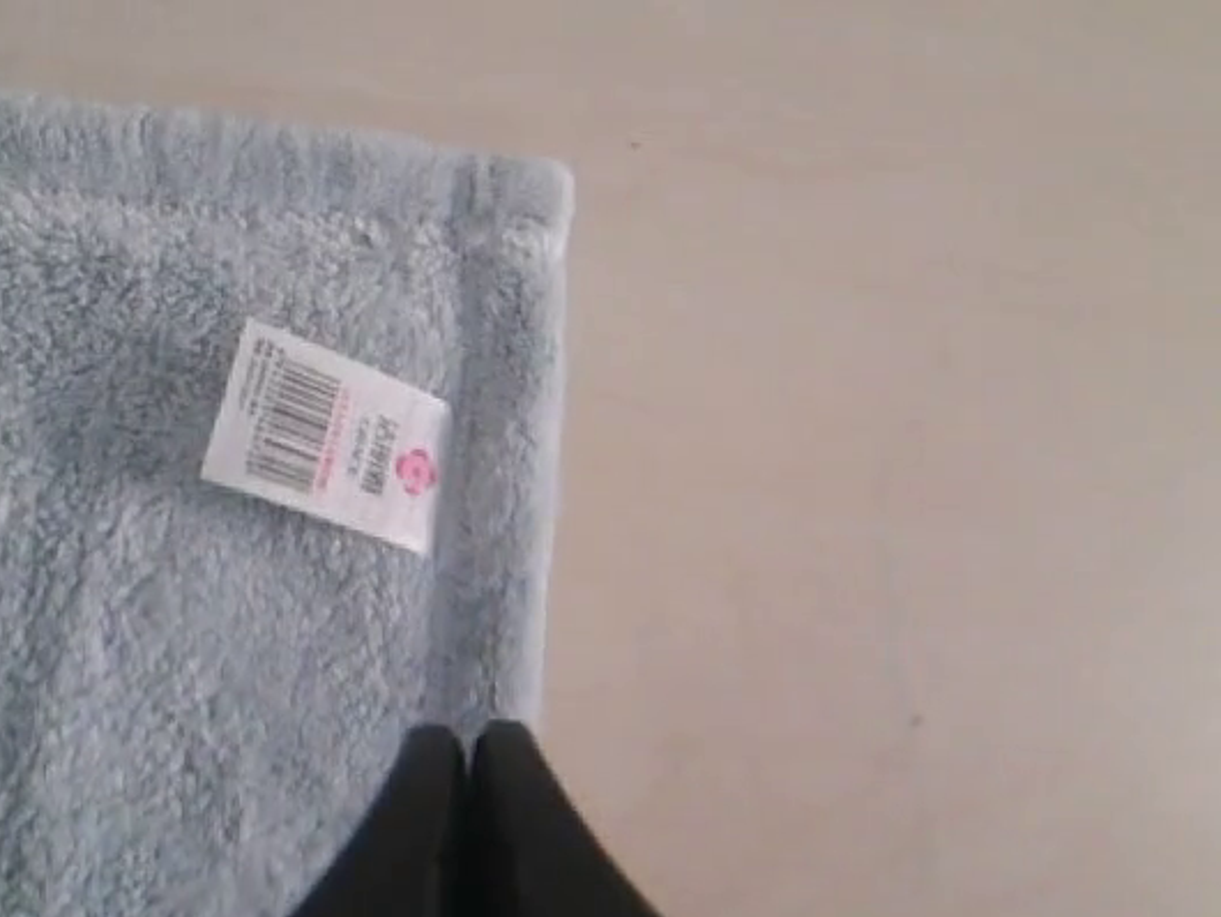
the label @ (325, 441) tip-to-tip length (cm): 4.3
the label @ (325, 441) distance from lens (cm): 21.0
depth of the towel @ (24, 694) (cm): 19.5
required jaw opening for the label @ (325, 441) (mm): 31
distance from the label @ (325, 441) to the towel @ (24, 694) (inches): 2.7
